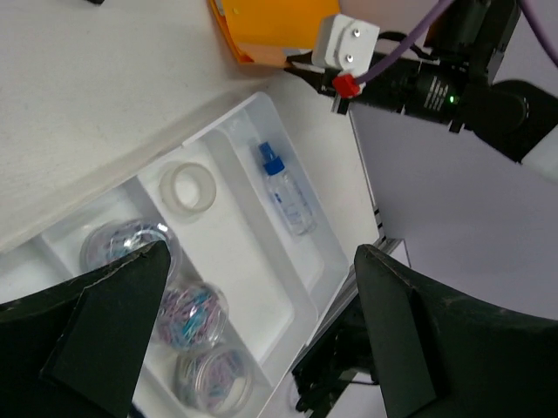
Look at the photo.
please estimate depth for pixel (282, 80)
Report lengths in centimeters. 46.7
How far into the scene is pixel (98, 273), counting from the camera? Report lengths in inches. 4.1
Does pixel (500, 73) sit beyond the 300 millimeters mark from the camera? yes
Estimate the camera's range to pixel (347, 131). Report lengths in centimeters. 58.5
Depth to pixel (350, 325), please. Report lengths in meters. 0.515
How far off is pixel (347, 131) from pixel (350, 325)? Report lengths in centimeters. 31.8
